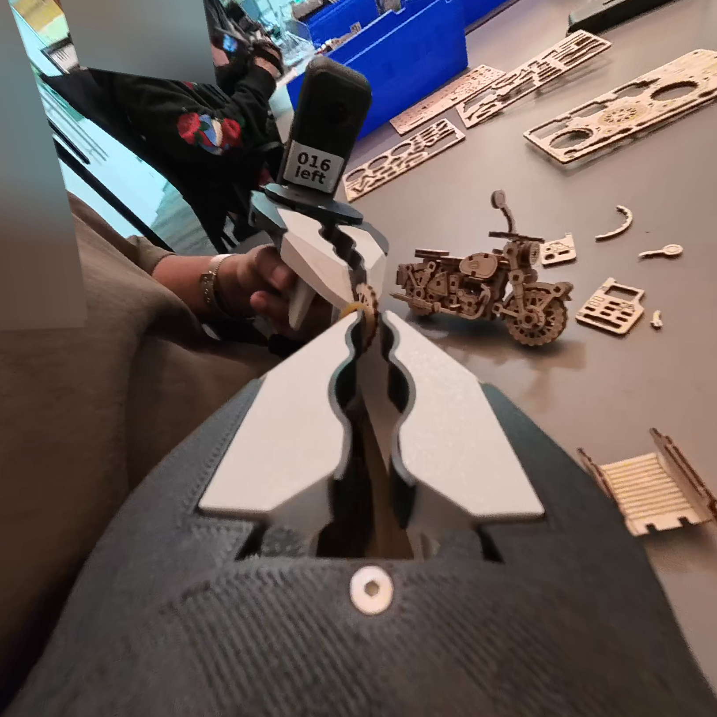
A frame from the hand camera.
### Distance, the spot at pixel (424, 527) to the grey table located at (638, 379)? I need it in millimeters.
Around 168 mm.

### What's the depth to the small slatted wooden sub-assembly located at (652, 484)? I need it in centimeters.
Around 14.1 cm.

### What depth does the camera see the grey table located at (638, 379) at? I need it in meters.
Around 0.178 m.

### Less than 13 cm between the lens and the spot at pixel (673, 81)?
No.

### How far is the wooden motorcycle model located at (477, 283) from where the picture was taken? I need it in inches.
Around 8.9 in.

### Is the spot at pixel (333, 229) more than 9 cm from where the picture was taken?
Yes.

